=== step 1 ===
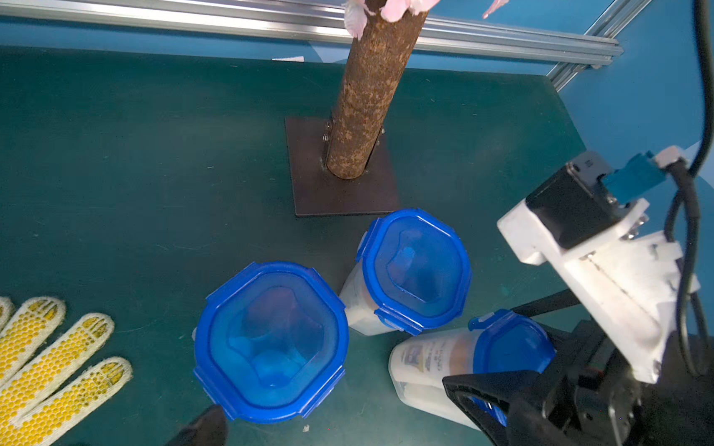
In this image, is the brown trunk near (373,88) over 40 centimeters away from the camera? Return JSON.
{"value": false}

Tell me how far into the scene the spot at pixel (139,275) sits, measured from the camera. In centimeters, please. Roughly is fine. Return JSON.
{"value_cm": 28}

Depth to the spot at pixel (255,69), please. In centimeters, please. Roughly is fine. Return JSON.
{"value_cm": 41}

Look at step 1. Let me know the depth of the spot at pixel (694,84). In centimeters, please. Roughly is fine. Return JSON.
{"value_cm": 44}

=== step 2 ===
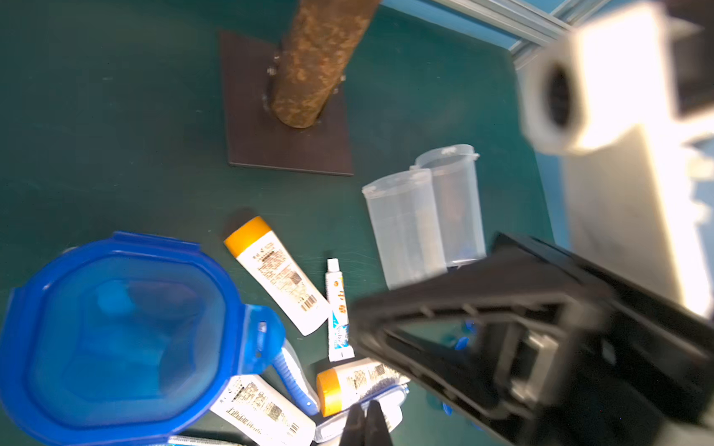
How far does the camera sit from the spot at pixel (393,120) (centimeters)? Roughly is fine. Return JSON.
{"value_cm": 41}

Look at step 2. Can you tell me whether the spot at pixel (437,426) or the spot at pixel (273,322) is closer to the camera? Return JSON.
{"value": "spot at pixel (273,322)"}

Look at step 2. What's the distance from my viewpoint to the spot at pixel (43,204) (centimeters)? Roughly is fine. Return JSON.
{"value_cm": 22}

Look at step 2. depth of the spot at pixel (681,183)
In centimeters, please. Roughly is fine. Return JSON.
{"value_cm": 7}

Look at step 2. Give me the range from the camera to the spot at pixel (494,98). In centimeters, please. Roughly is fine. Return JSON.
{"value_cm": 55}

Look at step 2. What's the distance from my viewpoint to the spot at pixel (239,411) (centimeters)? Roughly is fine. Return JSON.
{"value_cm": 23}

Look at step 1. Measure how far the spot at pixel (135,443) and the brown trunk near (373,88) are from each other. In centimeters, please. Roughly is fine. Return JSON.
{"value_cm": 35}

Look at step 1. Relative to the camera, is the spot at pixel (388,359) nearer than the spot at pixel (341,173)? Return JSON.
{"value": true}

